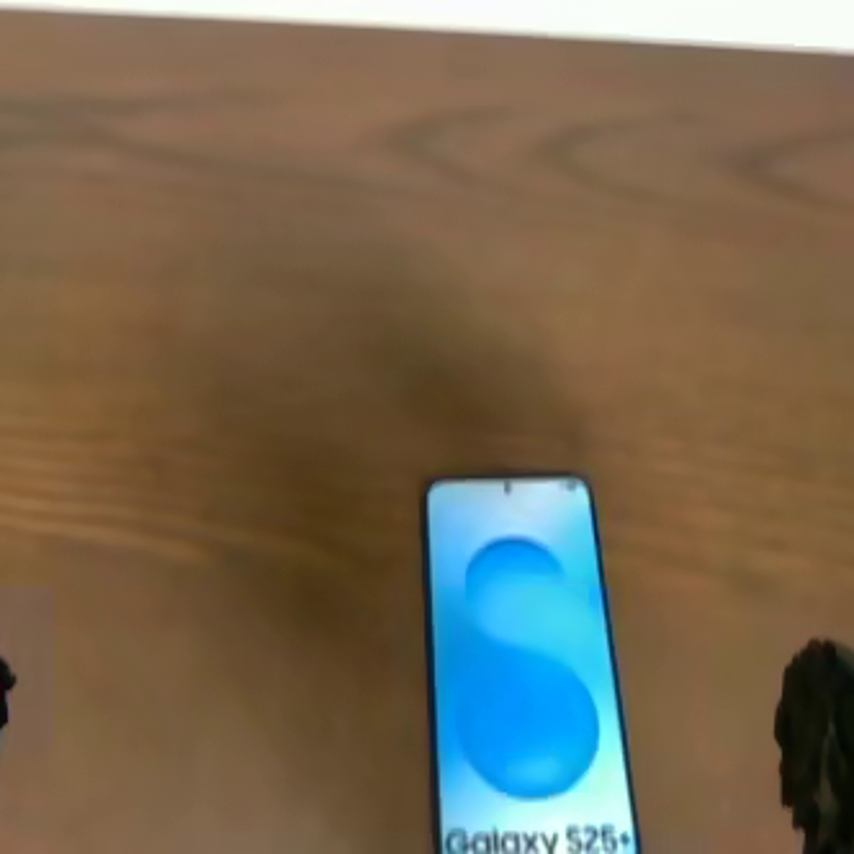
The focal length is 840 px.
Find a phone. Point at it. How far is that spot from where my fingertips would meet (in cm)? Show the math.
Where the fingertips would meet: at (381, 687), depth ≈ 9.5 cm
Phone: at (533, 790), depth ≈ 31.2 cm
Ahead = object depth − fingertip depth = 31.2 − 9.5 = 21.7 cm
Right of the fingertips ≈ 5.5 cm
Down from the fingertips ≈ 11.6 cm
Total distance = √(ahead² + right² + down²) = √(21.7² + 5.5² + 11.6²) = 25.2 cm
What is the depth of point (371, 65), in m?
0.508
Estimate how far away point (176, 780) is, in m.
0.321
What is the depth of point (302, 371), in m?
0.407
